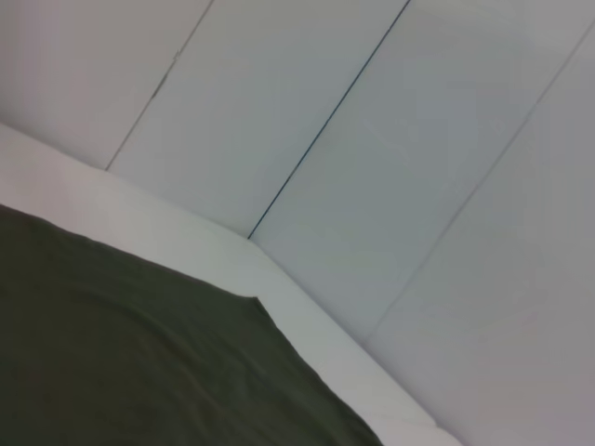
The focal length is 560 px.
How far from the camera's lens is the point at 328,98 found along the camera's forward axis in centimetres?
123.0

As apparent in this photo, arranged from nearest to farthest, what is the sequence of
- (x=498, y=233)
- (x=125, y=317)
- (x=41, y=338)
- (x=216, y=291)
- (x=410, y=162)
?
(x=41, y=338)
(x=125, y=317)
(x=216, y=291)
(x=498, y=233)
(x=410, y=162)

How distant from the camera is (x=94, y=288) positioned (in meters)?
0.535

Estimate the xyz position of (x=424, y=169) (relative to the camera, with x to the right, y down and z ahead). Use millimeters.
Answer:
(256, -111, 1094)

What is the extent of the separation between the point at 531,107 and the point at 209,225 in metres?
0.639

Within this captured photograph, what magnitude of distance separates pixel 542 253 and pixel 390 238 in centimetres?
27.4

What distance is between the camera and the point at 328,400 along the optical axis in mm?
651

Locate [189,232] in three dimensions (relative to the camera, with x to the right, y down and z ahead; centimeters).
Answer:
(-17.7, 1.0, 97.8)

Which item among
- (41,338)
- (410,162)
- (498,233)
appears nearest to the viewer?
(41,338)

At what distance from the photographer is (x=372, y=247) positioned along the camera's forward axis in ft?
3.626

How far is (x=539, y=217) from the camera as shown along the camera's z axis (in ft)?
3.066

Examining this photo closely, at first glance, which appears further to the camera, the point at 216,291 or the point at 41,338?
the point at 216,291

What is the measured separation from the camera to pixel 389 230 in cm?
109.5

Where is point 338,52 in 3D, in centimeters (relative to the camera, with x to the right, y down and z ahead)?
(9.9, -36.5, 118.7)

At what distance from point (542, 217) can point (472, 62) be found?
0.360 m

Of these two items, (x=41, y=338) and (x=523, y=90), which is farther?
(x=523, y=90)

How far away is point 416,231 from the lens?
1.060 meters

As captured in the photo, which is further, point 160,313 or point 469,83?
point 469,83

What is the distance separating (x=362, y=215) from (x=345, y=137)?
0.634 ft

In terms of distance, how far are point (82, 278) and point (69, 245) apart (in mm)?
62

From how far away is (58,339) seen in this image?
0.419 m

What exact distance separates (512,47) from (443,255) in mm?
419

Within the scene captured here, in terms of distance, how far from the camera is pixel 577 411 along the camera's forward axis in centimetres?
80.8
